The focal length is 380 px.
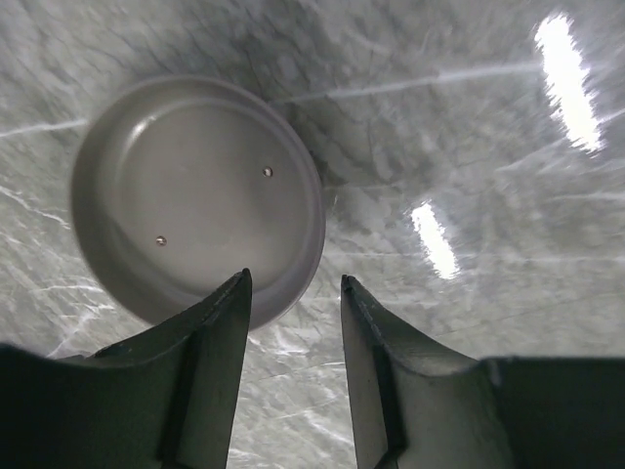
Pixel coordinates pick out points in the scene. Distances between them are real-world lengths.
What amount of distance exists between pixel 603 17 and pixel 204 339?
158 mm

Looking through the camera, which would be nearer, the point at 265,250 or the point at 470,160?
the point at 470,160

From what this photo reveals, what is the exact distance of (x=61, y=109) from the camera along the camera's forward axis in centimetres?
18.4

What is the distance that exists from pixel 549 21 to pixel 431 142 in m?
0.05

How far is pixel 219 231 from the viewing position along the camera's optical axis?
18.7 cm

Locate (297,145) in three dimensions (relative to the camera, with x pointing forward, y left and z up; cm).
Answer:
(15.6, 0.6, 3.8)

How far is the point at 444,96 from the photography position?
0.478 ft

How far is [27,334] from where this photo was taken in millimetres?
284

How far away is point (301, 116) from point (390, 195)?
0.170 ft

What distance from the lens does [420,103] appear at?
14.9 centimetres

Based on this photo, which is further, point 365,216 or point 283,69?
point 365,216

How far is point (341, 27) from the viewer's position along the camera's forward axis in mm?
142

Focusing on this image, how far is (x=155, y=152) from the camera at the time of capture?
7.15 inches

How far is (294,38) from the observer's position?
0.481 feet

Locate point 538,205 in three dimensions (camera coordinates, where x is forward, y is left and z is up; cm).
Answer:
(15.9, -9.5, 1.3)

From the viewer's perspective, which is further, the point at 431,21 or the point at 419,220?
the point at 419,220

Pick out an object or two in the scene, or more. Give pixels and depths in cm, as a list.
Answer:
- grey lid [195, 195]: 18.8 cm

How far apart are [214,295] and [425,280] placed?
0.11 meters
